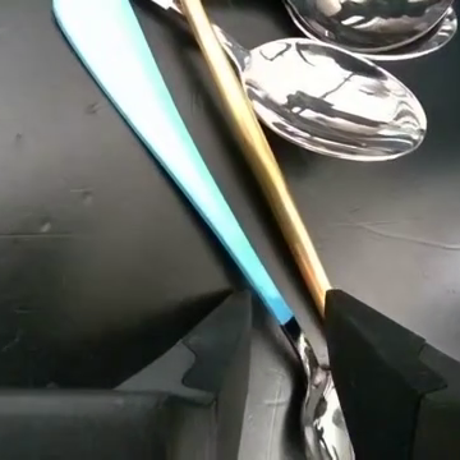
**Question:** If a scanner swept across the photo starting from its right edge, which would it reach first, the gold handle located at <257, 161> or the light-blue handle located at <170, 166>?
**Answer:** the gold handle

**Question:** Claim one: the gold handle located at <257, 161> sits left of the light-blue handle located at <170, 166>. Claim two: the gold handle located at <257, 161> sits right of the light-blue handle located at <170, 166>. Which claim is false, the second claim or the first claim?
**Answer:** the first claim

